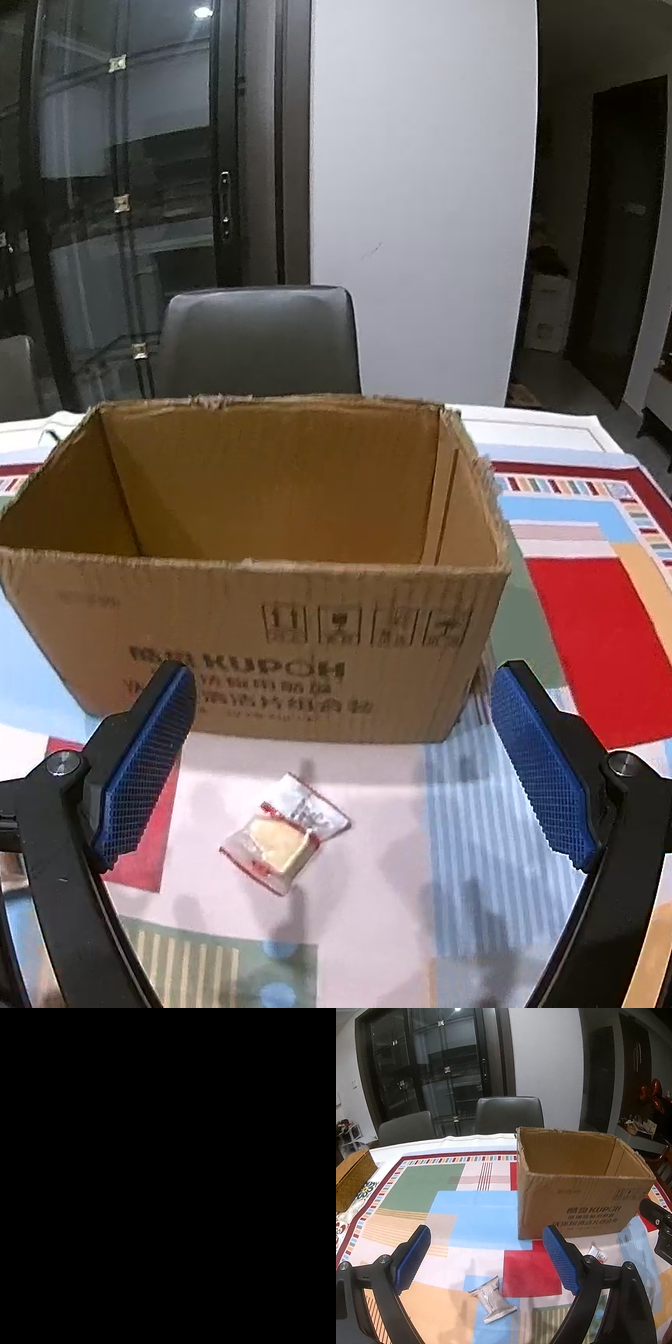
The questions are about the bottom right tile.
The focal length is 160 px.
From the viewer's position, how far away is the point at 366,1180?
1.403ft

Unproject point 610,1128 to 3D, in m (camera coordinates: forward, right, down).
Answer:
(2.202, 1.844, -0.823)

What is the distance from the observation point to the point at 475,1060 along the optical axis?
1.087 metres

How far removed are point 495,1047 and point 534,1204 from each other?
1.359 metres

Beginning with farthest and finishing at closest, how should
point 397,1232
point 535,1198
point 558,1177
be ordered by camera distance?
point 397,1232 > point 535,1198 > point 558,1177

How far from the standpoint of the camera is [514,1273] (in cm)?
22.1

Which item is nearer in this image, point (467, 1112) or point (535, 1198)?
point (535, 1198)

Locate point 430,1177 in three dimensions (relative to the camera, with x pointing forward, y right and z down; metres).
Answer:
(0.429, -0.213, 0.002)

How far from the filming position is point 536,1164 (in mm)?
333

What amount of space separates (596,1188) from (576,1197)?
3.0 centimetres

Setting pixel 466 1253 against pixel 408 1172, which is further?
pixel 408 1172

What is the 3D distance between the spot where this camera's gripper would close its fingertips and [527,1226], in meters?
0.127

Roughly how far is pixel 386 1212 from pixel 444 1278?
9.53 inches

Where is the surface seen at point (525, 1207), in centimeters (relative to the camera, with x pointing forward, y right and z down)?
(21.2, 2.9, 4.3)

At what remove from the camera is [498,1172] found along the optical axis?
43.3 cm

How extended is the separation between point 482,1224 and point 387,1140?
2.519 feet

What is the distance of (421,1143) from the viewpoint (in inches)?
24.61

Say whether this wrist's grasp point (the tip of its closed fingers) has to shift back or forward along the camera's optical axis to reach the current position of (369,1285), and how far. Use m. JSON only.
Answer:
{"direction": "back", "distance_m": 0.085}

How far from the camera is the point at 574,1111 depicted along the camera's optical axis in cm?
124.1

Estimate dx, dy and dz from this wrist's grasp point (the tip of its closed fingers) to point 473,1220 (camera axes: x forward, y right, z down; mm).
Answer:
(177, -47, 49)

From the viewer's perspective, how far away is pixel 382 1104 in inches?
50.45

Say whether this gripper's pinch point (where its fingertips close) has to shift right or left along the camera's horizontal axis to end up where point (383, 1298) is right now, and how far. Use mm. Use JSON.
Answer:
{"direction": "left", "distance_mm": 33}

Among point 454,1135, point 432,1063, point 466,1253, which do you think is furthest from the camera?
point 454,1135

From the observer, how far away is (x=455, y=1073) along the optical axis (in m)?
1.155

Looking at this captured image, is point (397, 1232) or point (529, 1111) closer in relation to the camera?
point (397, 1232)

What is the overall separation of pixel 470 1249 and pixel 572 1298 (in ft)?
0.649

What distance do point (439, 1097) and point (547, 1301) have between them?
5.294ft
